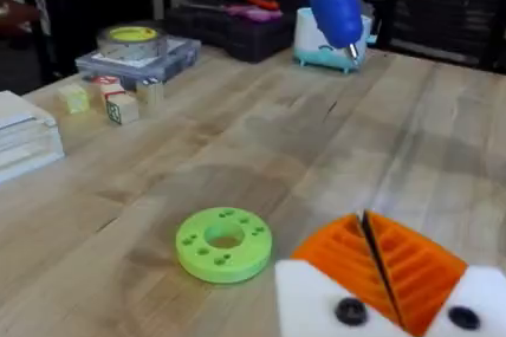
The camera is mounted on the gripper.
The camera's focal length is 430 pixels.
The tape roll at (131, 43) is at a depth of 68.5 centimetres.
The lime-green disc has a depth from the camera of 41.2 centimetres.
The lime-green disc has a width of 8.5 centimetres.
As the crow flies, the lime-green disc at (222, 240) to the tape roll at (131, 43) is 43.4 centimetres.
